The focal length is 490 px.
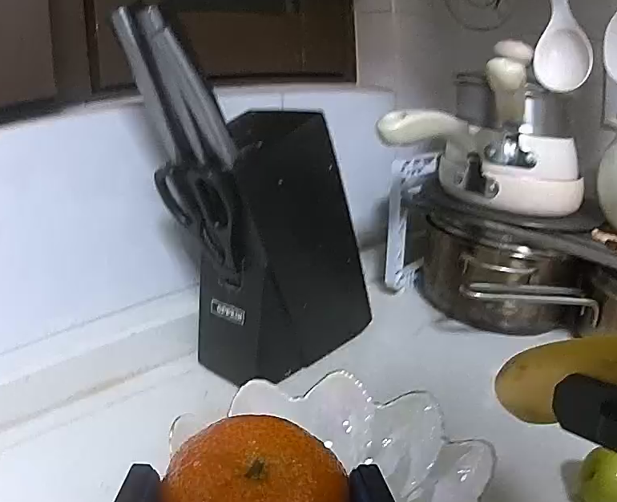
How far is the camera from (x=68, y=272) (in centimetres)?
38.8

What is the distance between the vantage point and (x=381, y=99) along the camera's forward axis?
0.602 m

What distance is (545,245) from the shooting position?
0.468m

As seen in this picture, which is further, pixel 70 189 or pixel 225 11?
pixel 225 11

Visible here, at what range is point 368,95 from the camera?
58.6 centimetres

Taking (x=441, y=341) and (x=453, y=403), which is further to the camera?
(x=441, y=341)

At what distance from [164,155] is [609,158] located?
1.457ft

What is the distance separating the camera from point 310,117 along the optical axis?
38.6 cm

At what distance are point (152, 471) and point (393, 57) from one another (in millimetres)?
611

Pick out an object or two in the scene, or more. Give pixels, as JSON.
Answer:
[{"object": "glass bowl", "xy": [420, 440]}]

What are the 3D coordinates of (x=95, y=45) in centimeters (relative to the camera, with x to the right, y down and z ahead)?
(-19.4, -20.7, 41.5)

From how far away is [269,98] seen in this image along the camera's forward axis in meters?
0.489

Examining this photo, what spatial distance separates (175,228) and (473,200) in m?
0.309

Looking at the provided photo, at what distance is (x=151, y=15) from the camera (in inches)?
11.52

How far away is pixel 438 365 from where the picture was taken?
461 millimetres

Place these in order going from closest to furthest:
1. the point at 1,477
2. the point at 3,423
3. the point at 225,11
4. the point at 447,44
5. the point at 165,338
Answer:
the point at 1,477 → the point at 3,423 → the point at 165,338 → the point at 225,11 → the point at 447,44

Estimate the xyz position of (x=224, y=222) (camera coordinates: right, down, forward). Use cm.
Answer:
(-6.2, -2.2, 36.8)

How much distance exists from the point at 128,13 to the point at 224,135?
0.378ft
